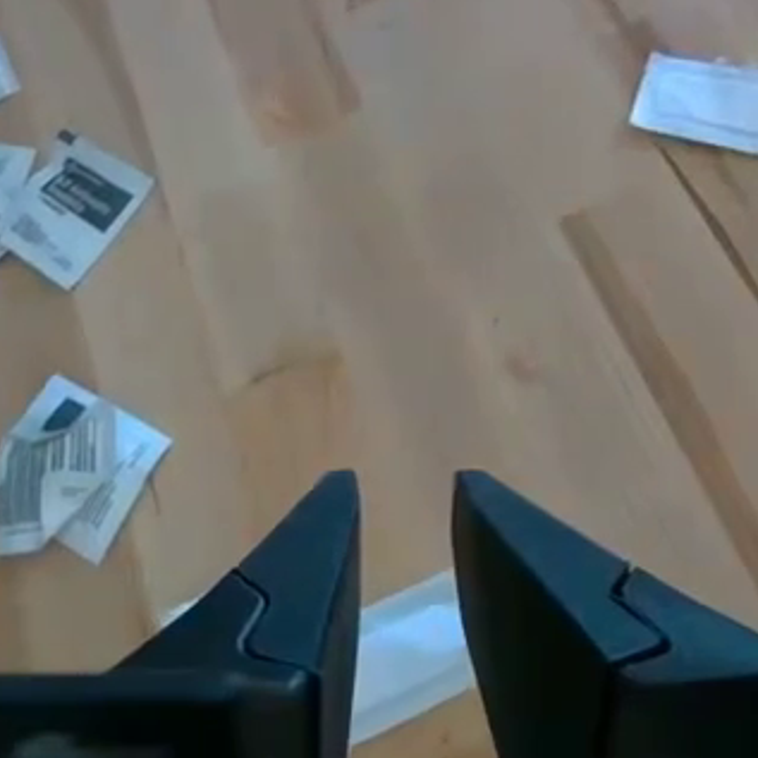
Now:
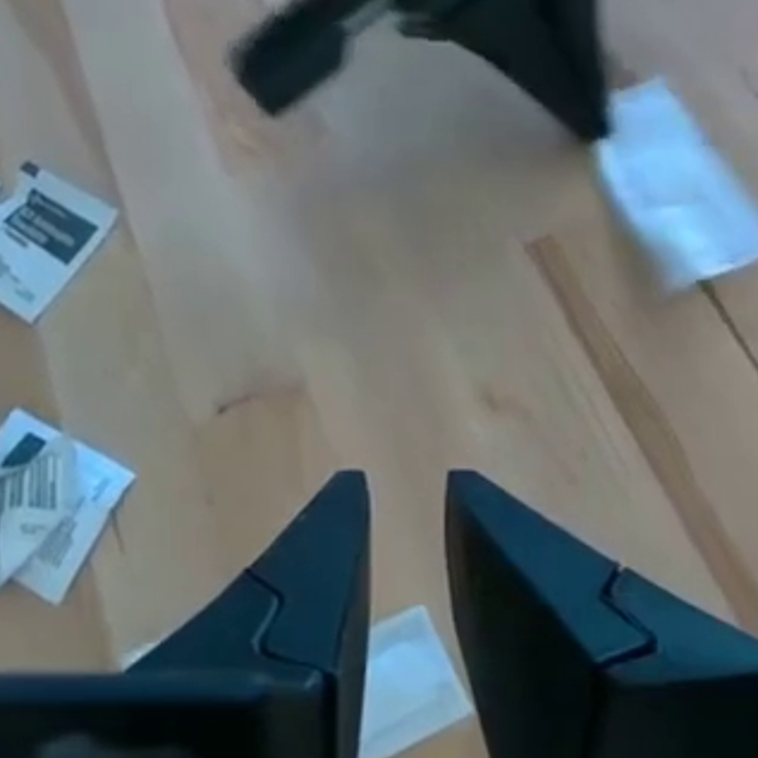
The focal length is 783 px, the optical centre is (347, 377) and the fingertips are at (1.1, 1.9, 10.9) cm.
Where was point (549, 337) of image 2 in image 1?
[579, 311]
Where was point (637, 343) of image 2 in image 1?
[667, 316]
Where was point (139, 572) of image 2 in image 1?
[176, 534]
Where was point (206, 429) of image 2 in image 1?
[241, 397]
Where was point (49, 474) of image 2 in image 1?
[88, 438]
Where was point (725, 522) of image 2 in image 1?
[748, 491]
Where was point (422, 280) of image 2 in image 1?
[454, 254]
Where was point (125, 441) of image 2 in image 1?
[161, 407]
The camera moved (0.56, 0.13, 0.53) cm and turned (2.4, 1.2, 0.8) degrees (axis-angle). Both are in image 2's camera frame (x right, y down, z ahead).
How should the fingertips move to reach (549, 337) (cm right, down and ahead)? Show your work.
Match in image 1: (579, 311)
Lens distortion: small, but the point shifts too little to triangulate reliably
Estimated depth ≈ 25.8 cm
Right of the camera = (x - centre x) · depth / focal length = (549 - 347) · 25.8 / 783 = 6.7 cm
Down from the camera = (y - centre y) · depth / focal length = (337 - 377) · 25.8 / 783 = -1.3 cm
From the fingertips = (right, down, depth) - fingertips = (6.7, -1.3, 25.8) - (1.1, 1.9, 10.9) = (5.6, -3.2, 14.9) cm
Is that point where the fingertips would close? no
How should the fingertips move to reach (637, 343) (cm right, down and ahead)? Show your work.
Match in image 1: (667, 316)
Lens distortion: small, but the point shifts too little to triangulate reliably
Estimated depth ≈ 25.1 cm
Right of the camera = (x - centre x) · depth / focal length = (637 - 347) · 25.1 / 783 = 9.3 cm
Down from the camera = (y - centre y) · depth / focal length = (343 - 377) · 25.1 / 783 = -1.1 cm
From the fingertips = (right, down, depth) - fingertips = (9.3, -1.1, 25.1) - (1.1, 1.9, 10.9) = (8.2, -3.0, 14.2) cm
Is that point where the fingertips would close? no
